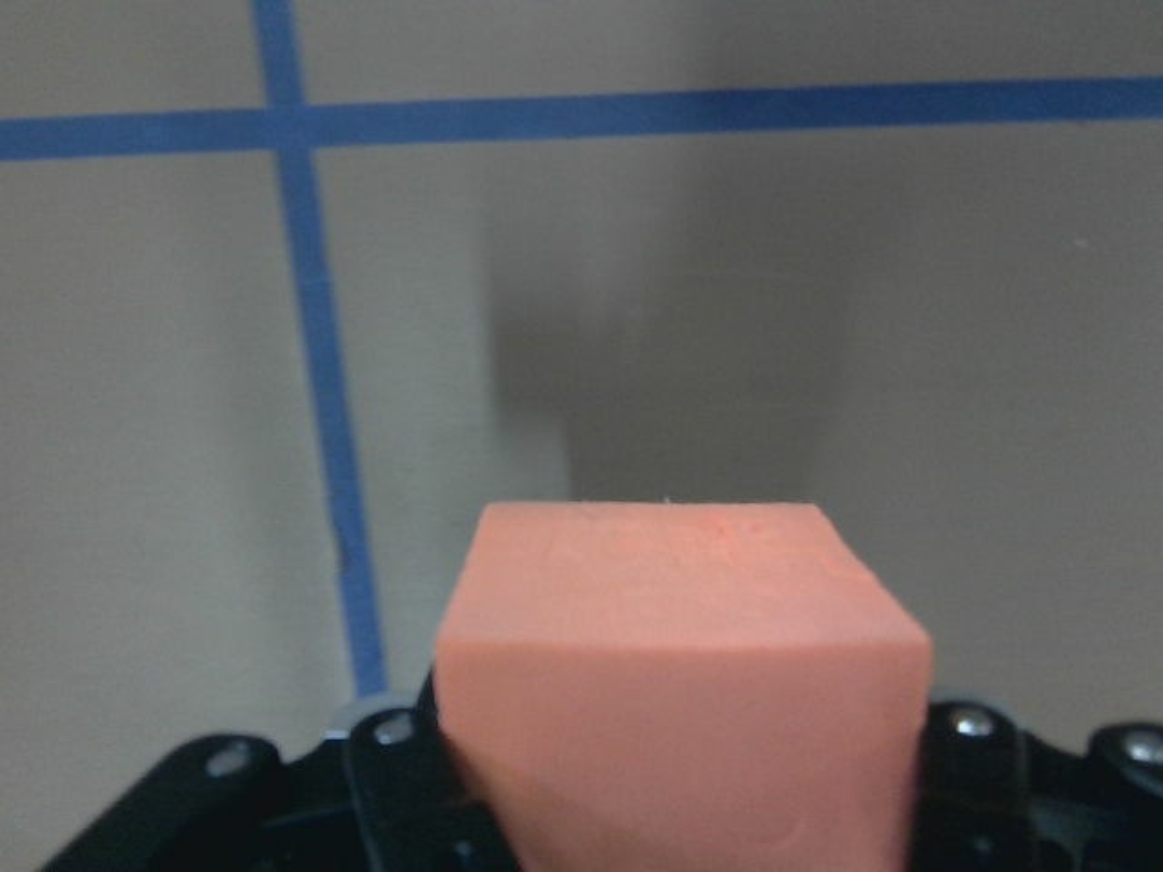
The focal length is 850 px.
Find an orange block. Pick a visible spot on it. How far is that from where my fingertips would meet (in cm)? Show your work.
Where the fingertips would meet: pixel (657, 639), depth ~ 15.9 cm
Orange block: pixel (684, 689), depth ~ 10.4 cm
Forward = object depth - fingertip depth = 10.4 - 15.9 = -5.5 cm
Right of the fingertips ~ -0.1 cm
Down from the fingertips ~ -0.7 cm
Distance = sqrt(forward**2 + right**2 + down**2) = sqrt((-5.5)**2 + (-0.1)**2 + (-0.7)**2) = 5.5 cm
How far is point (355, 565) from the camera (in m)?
0.242
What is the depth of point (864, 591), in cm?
11.8
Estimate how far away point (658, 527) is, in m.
0.144
